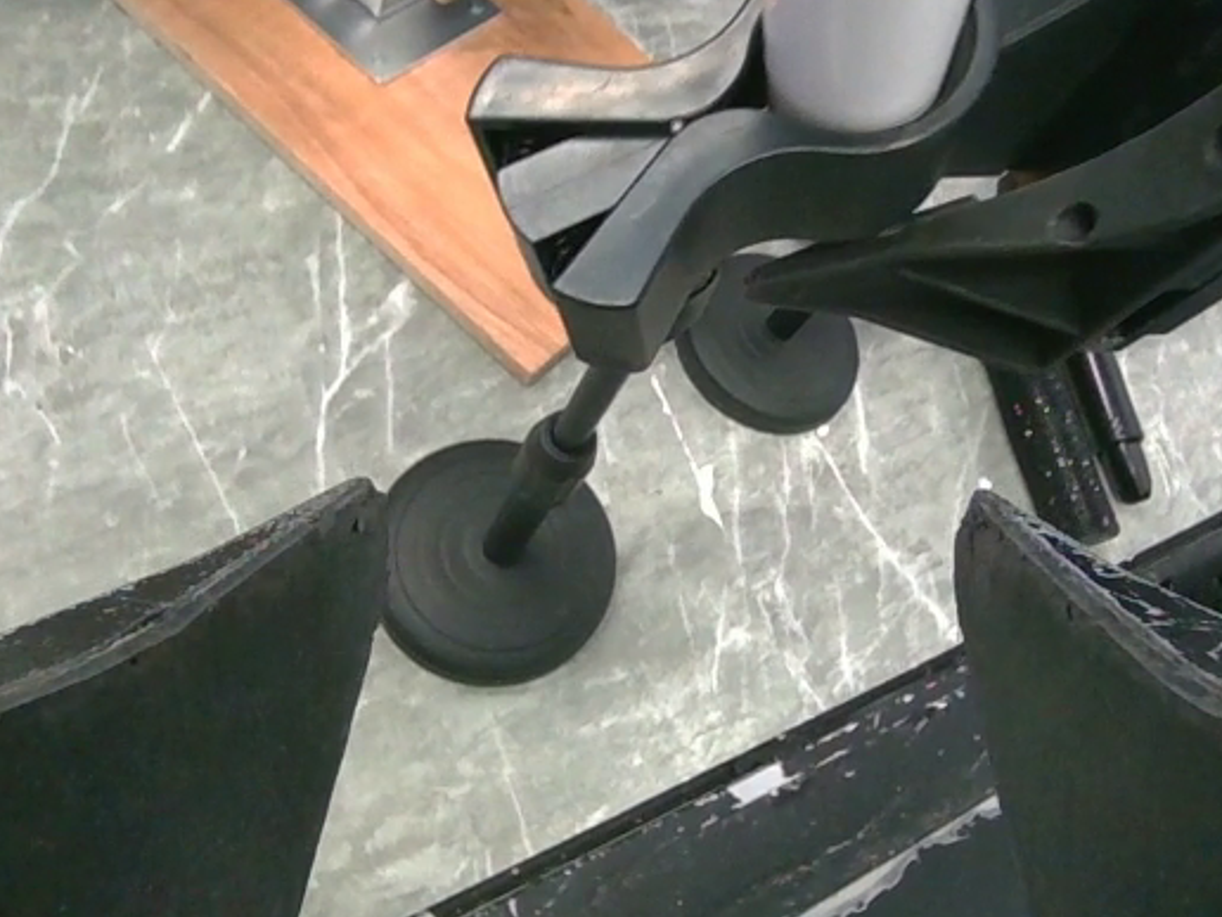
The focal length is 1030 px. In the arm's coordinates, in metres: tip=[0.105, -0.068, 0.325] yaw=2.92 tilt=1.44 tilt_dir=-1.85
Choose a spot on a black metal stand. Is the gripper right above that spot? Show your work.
Black metal stand: pixel (768, 358)
Going straight down, the gripper lands at: (369, 809)
Gap right in the picture ≈ 0.166 m
Gap up in the picture ≈ 0.238 m
Picture right, in the arm's axes = (cos(yaw), sin(yaw)) = (cos(2.92), sin(2.92)) = (-0.976, 0.220)
Picture up, in the arm's axes = (-sin(yaw), cos(yaw)) = (-0.220, -0.976)
Move = gap right × picture right + gap up × picture up = 0.166 × (-0.976, 0.220) + 0.238 × (-0.220, -0.976) = (-0.214, -0.196) m
Goal = tip + move = (0.105, -0.068) + (-0.214, -0.196) = (-0.109, -0.264) m
Length of the move = √((-0.214)² + (-0.196)²) = 0.290 m
Lined up (within 0.02 m)? 0.290 ≥ 0.02, so no
